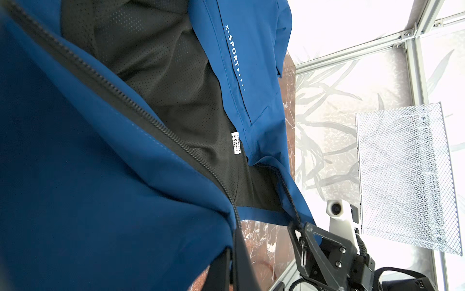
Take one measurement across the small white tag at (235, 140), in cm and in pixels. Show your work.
Real size ≈ 3.7 cm
Endpoints: (234, 132), (238, 154)
Apparent size = √((238 - 234)² + (154 - 132)²) = 22 px
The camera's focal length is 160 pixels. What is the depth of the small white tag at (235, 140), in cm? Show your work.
Depth = focal length · real size / apparent size = 160 · 3.7 / 22 = 26.9 cm
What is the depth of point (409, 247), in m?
0.484
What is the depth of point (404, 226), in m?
0.477
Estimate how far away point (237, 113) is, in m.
0.281
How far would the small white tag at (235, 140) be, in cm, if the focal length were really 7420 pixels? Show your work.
Depth = focal length · real size / apparent size = 7420 · 3.7 / 22 = 1247.9 cm
